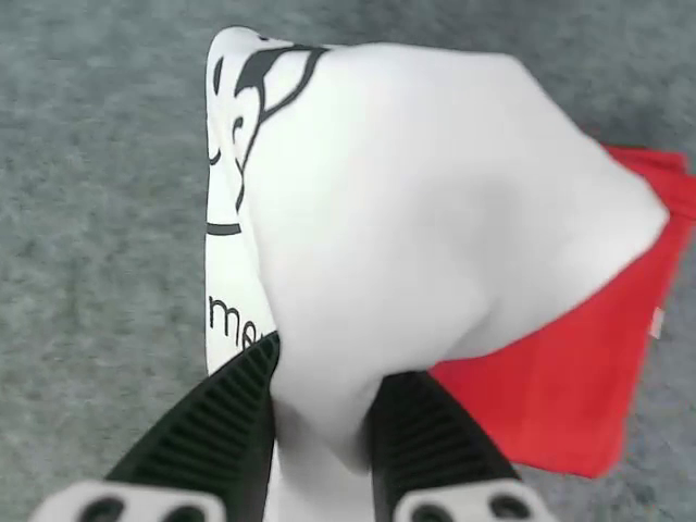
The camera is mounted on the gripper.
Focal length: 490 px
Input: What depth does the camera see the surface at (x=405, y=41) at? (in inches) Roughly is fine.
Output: 11 inches
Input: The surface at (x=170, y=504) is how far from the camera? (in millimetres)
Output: 72 millimetres
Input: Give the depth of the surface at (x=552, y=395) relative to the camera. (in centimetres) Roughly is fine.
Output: 23 centimetres
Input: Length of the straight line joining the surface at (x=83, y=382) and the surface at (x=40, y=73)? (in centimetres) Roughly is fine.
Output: 17 centimetres
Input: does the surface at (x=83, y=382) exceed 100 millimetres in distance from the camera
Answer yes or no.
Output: Yes
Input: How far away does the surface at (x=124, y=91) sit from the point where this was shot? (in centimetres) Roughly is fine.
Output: 26 centimetres
